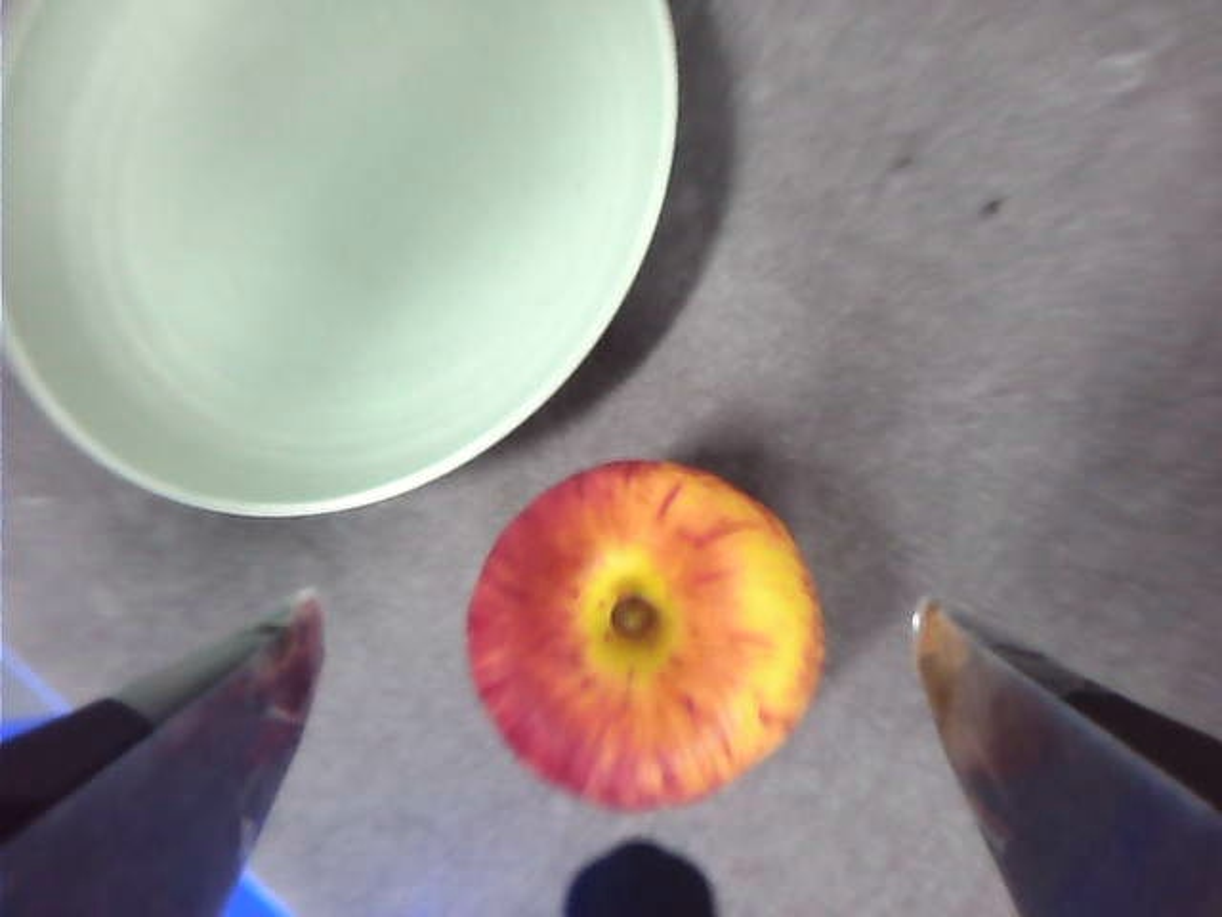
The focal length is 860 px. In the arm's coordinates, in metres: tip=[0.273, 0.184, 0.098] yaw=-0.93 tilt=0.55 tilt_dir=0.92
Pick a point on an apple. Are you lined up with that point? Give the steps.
Apple: at (646, 631)
Spot straight below the gripper: (649, 617)
Error right in the picture ≈ 0.000 m
Error up in the picture ≈ -0.002 m
Picture right, in the arm's axes = (cos(yaw), sin(yaw)) = (cos(-0.93), sin(-0.93)) = (0.598, -0.802)
Picture up, in the arm's axes = (-sin(yaw), cos(yaw)) = (0.802, 0.598)
Move = error right × picture right + error up × picture up = 0.000 × (0.598, -0.802) + (-0.002) × (0.802, 0.598) = (-0.002, -0.001) m
Goal = tip + move = (0.273, 0.184) + (-0.002, -0.001) = (0.271, 0.183) m
Length of the move = √((-0.002)² + (-0.001)²) = 0.002 m
Lined up (within 0.02 m)? 0.002 < 0.02, so yes
